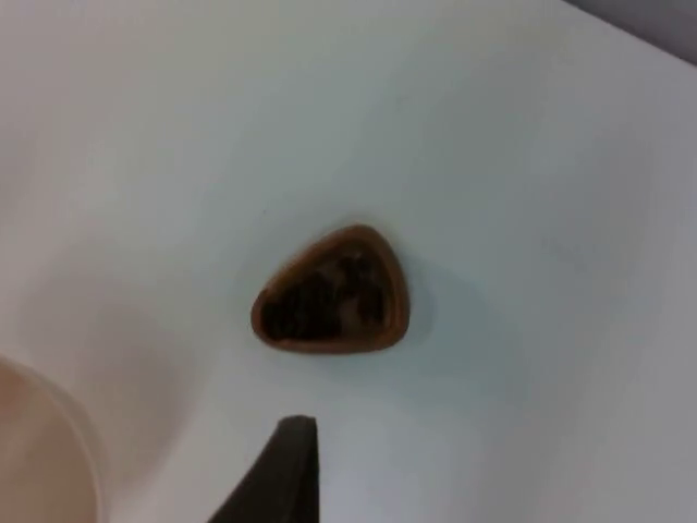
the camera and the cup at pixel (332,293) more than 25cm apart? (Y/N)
Y
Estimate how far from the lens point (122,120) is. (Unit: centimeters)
Roughly 44cm.
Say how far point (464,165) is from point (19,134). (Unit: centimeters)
I get 29cm.
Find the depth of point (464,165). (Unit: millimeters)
Looks like 428mm.
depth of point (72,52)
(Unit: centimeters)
Around 45cm.
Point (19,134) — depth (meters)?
0.44m, roughly.
